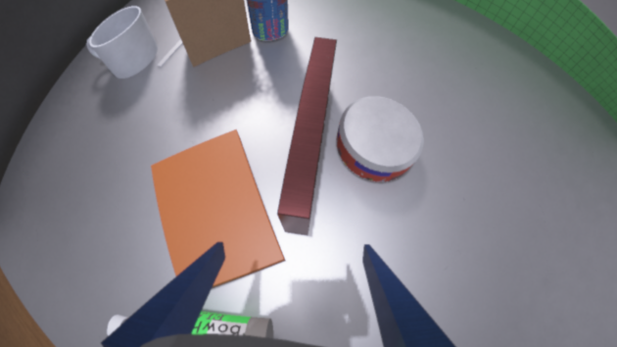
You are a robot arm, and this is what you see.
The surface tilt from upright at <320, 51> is 90°.
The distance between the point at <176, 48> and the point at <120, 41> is 3 inches.
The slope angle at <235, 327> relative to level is 57°.
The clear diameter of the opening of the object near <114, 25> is 3 inches.
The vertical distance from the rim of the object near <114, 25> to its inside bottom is 3 inches.
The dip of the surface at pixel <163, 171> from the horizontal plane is 0°.
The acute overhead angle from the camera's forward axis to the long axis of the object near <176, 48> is 21°.
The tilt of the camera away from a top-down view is 22°.
